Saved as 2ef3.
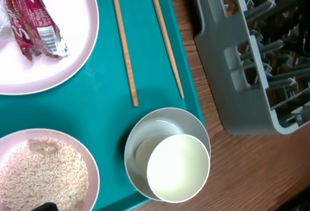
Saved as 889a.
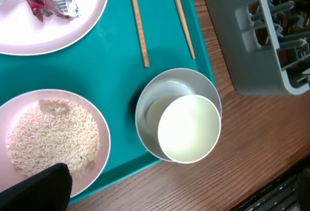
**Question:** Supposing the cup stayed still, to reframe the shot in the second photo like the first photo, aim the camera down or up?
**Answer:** up

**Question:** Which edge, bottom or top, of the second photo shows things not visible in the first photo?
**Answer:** bottom

